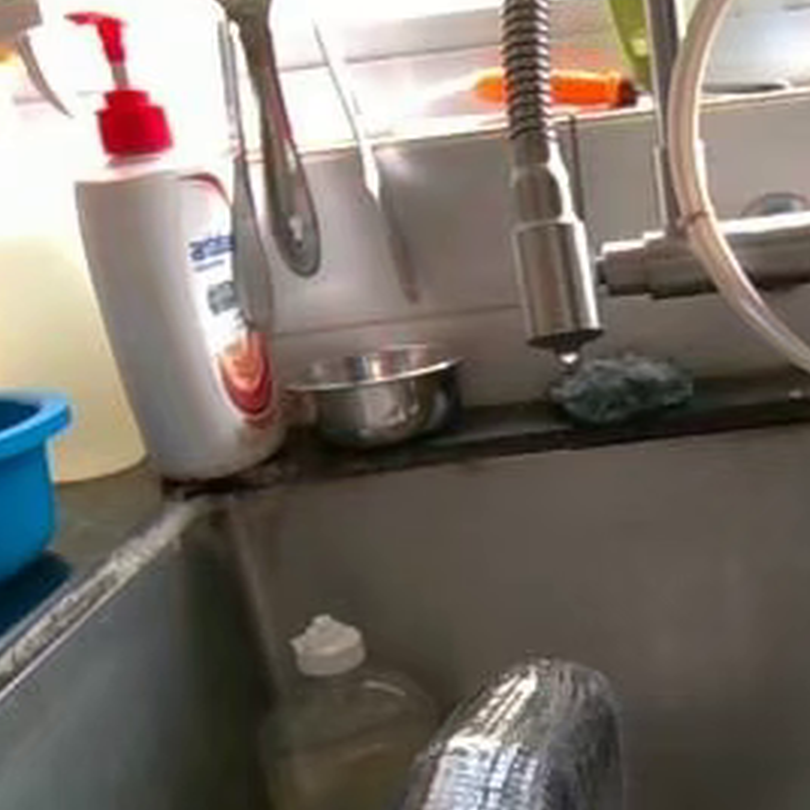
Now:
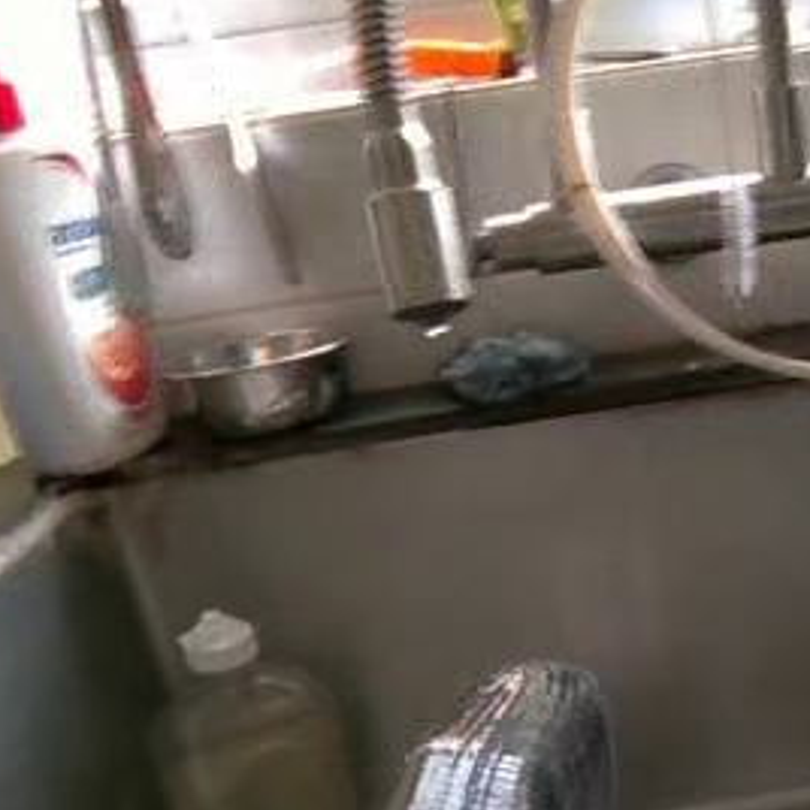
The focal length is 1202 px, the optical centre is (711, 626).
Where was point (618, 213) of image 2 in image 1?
[732, 241]
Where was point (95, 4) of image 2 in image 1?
[237, 31]
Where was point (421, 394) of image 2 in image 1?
[530, 412]
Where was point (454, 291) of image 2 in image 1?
[592, 320]
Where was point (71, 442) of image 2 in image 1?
[197, 448]
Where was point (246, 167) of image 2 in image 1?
[373, 188]
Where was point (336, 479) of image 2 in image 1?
[447, 491]
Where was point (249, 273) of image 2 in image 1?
[370, 290]
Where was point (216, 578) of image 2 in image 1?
[327, 585]
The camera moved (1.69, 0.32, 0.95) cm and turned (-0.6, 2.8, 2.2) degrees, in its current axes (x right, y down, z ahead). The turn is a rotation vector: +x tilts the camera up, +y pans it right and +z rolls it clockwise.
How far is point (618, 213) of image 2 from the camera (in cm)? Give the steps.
Same point in image 1: (732, 241)
Lens distortion: small
Corrected for the turn = (732, 241) rotated by (0.6, -2.8, -2.2) degrees = (658, 227)
Parallax in x = 658 - 618 = 40 px
Pixels from centre = 658 - 711 = -53 px
Depth = (focal length * move right - pixels from centre * move ahead) / parallax = (1202 * 1.69 - (-53) * 0.95) / 40 = (2031.38 - (-50.35)) / 40 = 2081.73 / 40 = 52.0 cm
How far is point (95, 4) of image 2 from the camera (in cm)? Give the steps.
Same point in image 1: (237, 31)
Lens distortion: too large to triangulate
Depth: about 49.8 cm
